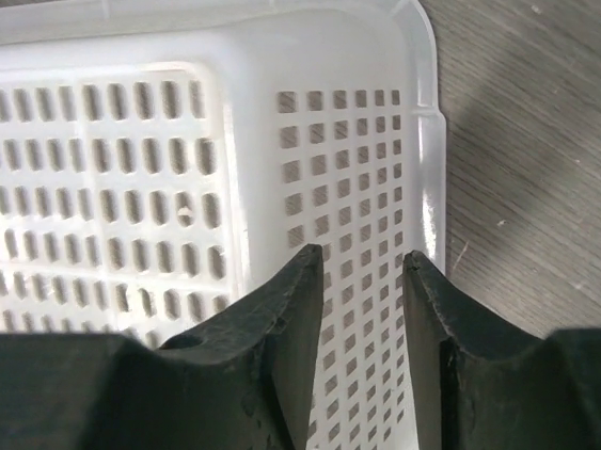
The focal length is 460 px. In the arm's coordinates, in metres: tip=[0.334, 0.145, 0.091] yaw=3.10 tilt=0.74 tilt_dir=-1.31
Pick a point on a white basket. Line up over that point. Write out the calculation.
White basket: at (176, 131)
Where the gripper would land: (396, 223)
Offset right in the picture ≈ -0.045 m
Offset up in the picture ≈ 0.041 m
Picture right, in the arm's axes = (cos(yaw), sin(yaw)) = (cos(3.10), sin(3.10)) = (-0.999, 0.042)
Picture up, in the arm's axes = (-sin(yaw), cos(yaw)) = (-0.042, -0.999)
Move = offset right × picture right + offset up × picture up = -0.045 × (-0.999, 0.042) + 0.041 × (-0.042, -0.999) = (0.043, -0.043) m
Goal = tip + move = (0.334, 0.145) + (0.043, -0.043) = (0.377, 0.102) m
Distance to move = √(0.043² + (-0.043)²) = 0.061 m
Lined up before moving (within 0.02 m)? 0.061 ≥ 0.02, so no
